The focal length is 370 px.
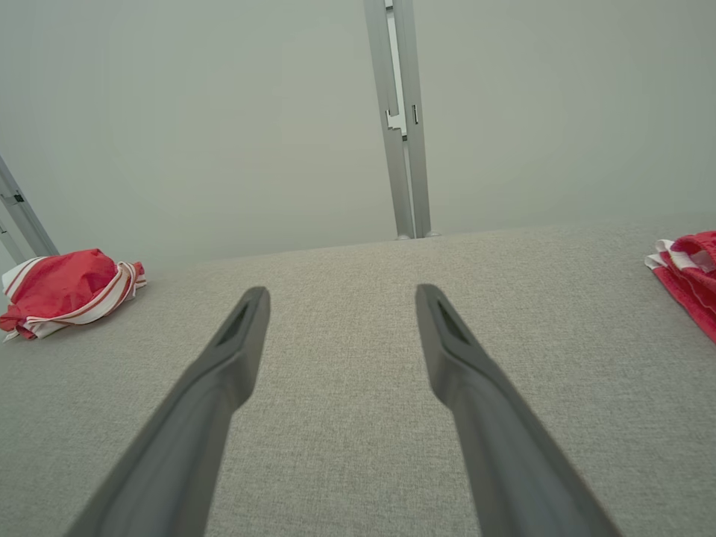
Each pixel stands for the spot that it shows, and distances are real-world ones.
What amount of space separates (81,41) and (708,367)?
1065 millimetres

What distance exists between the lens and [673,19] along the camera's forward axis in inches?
22.93

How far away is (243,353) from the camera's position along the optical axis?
0.269 feet

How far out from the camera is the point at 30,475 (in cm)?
26.8

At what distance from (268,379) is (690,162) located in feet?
2.709

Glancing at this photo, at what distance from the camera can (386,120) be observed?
2.365 feet

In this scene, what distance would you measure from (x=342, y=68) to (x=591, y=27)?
0.417 meters

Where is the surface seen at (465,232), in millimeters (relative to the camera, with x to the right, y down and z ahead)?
(230, -78, 814)

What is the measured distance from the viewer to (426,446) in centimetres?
24.0

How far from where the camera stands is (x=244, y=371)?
3.22 inches

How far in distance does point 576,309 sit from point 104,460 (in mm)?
406

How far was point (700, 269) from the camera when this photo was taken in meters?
0.310

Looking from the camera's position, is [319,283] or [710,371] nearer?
[710,371]

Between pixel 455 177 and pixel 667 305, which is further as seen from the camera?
pixel 455 177

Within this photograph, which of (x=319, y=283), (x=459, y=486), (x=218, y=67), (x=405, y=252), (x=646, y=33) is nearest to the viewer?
(x=459, y=486)

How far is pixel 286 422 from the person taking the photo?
270mm

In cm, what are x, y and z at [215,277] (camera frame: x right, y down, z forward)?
(-20.4, 1.3, 50.8)

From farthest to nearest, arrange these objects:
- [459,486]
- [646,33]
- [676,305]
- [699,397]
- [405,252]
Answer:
[646,33] → [405,252] → [676,305] → [699,397] → [459,486]

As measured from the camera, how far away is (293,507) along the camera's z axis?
0.221 metres

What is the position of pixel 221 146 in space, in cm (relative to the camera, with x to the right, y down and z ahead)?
(-29.9, -26.7, 77.6)

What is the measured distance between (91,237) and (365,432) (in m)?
1.021

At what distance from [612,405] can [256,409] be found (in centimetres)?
24.9
